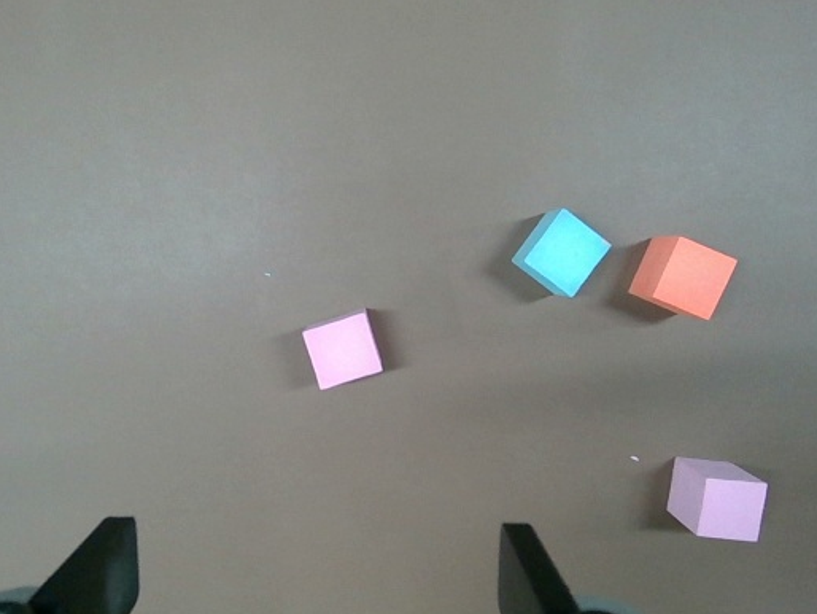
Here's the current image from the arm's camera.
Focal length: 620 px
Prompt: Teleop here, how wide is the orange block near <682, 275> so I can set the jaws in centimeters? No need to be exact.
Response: 8 cm

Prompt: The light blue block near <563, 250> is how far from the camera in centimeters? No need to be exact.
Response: 58 cm

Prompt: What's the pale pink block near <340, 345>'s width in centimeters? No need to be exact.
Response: 6 cm

